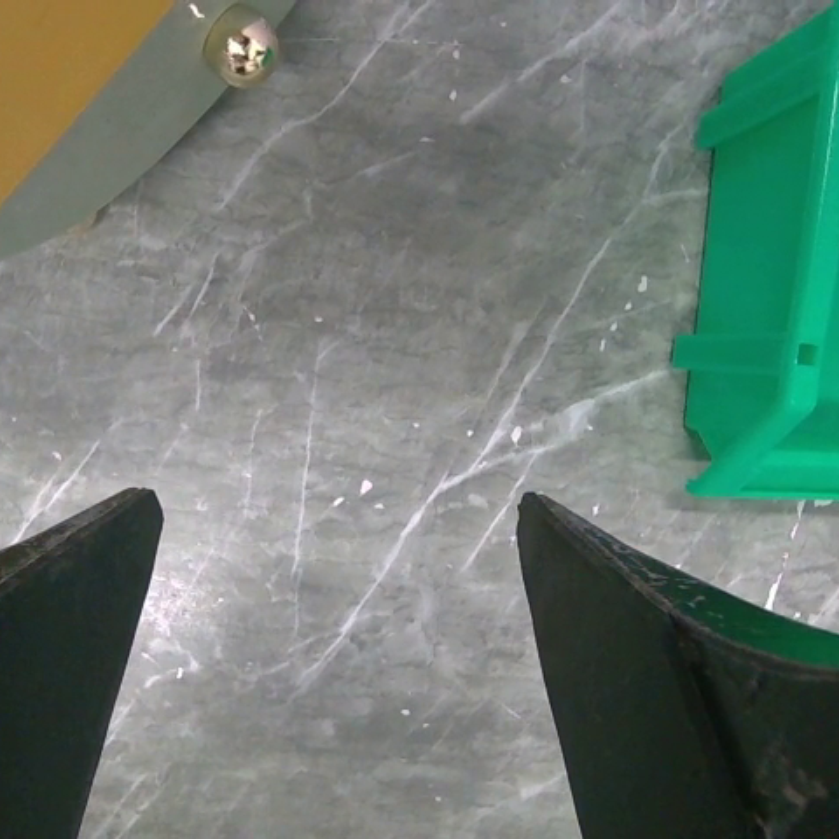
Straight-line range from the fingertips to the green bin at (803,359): 16.2 cm.
